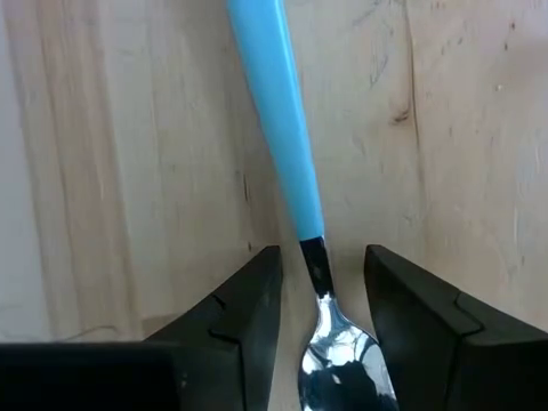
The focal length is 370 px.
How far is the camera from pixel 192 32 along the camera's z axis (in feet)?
0.350

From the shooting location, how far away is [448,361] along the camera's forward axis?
6.5 centimetres

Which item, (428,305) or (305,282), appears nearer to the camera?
(428,305)

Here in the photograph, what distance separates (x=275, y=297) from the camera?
89mm

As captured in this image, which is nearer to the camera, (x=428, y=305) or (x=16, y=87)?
(x=428, y=305)

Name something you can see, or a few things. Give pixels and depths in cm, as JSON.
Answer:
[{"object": "blue-handled spoon", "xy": [279, 126], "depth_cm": 9.9}]

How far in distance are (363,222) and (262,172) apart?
3.3 cm

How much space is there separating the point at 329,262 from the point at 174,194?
0.049 meters

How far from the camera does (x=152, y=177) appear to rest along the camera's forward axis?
109 mm

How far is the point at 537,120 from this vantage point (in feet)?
0.350

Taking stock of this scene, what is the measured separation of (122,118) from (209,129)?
0.081ft

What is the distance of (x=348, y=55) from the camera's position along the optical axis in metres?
0.107

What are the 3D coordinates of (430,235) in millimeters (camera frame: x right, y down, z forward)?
(47, 9, 108)

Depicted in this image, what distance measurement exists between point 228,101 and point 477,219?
8.2cm

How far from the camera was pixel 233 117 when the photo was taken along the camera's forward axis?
0.353ft

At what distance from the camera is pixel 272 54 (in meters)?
0.097

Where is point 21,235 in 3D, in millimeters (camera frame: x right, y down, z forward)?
(-72, 9, 110)

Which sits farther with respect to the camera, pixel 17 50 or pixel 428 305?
pixel 17 50
